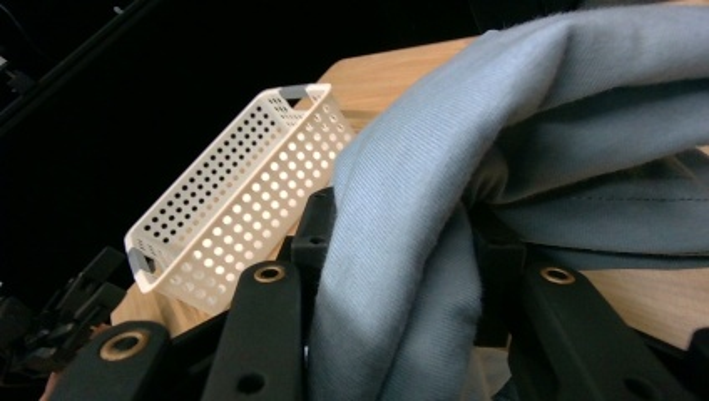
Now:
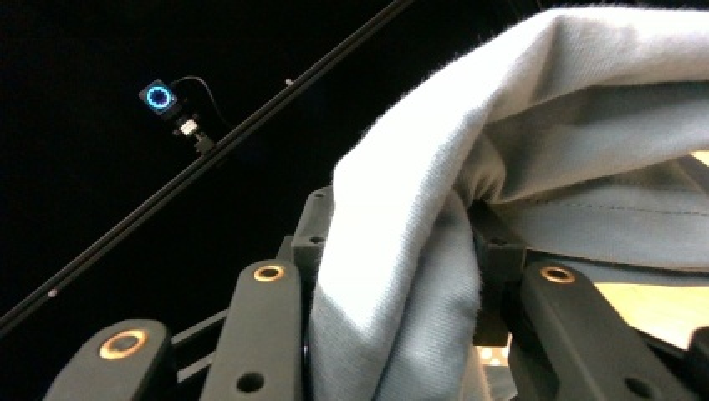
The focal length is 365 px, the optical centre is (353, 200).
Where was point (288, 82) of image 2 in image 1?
[117, 11]
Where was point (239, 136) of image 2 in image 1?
[67, 72]
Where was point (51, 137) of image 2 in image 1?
out of view
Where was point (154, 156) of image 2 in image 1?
out of view
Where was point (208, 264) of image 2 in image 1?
[57, 217]
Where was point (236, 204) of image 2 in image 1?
[80, 149]
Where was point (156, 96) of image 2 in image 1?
out of view
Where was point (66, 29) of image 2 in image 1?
out of view
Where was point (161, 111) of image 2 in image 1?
out of view
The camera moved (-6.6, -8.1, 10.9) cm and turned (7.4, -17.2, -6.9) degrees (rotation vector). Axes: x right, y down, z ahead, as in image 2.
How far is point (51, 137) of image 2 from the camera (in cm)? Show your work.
Match in image 1: out of view, so can't triangulate
Depth ≈ 92.7 cm
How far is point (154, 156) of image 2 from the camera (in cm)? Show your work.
Match in image 1: out of view, so can't triangulate
Depth ≈ 100.8 cm
